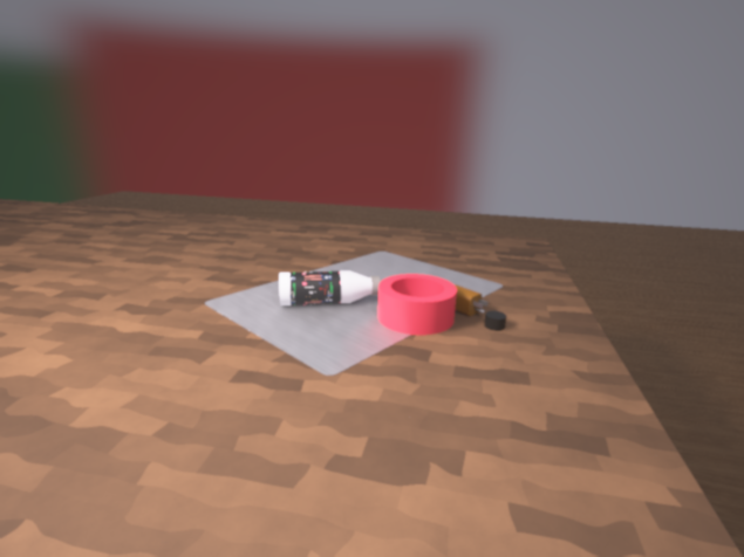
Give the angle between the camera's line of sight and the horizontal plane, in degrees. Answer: 20
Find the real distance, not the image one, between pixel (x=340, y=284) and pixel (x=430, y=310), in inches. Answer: 5.9
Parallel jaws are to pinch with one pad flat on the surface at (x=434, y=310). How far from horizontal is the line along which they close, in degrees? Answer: 0
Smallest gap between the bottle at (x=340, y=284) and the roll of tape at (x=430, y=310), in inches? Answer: 0.6
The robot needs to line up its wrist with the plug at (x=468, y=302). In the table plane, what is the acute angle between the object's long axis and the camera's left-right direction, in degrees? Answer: 49
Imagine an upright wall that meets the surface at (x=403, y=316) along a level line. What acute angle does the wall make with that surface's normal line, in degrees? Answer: 90
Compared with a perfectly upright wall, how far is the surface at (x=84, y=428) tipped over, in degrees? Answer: 90
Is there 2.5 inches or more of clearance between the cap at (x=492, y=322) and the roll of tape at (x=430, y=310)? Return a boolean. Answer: false
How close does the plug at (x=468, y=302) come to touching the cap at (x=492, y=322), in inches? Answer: 0.4
